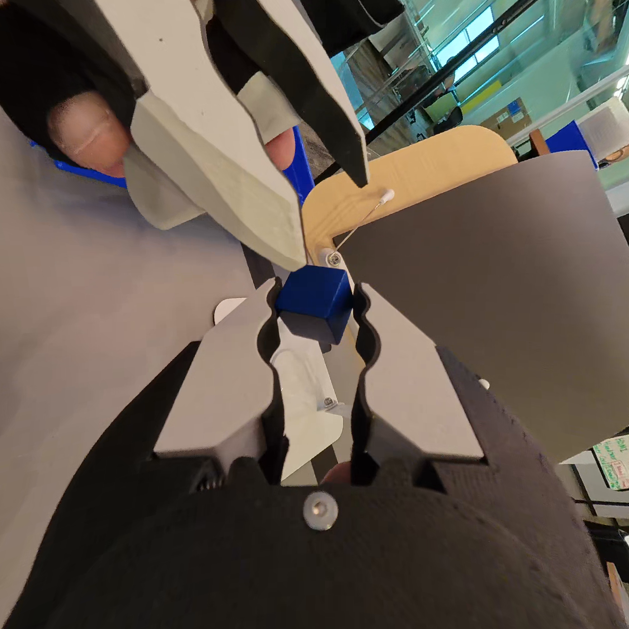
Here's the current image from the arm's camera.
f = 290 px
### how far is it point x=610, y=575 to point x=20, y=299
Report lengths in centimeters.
280.0 cm

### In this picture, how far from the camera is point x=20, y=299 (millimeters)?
Close to 234 mm.

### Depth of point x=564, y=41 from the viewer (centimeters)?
Point x=564, y=41 sits about 386.9 cm away.

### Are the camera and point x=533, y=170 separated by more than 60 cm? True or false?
False.

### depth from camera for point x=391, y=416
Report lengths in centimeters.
7.0 cm.

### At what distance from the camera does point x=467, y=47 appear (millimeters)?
Maybe 1223 mm.

